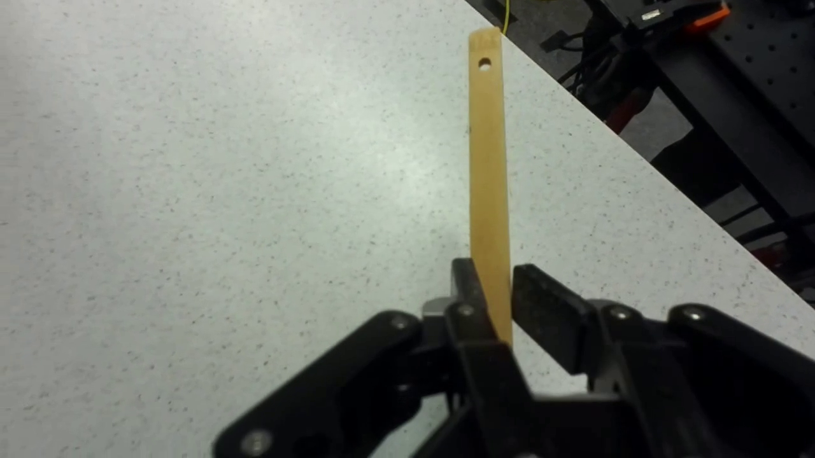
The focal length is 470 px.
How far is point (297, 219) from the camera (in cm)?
27.1
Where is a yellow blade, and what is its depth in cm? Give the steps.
Location: (488, 148)
Edge pixels: (470, 187), (507, 185)
Size in the image = √((507 − 470)² + (187 − 185)²) = 37 px
Real size ≈ 1.3 cm
Distance from the camera = focal length × real size ÷ size in the image = 470 × 1.3 ÷ 37 = 16.5 cm
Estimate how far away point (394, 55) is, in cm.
31.1
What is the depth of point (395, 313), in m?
0.122
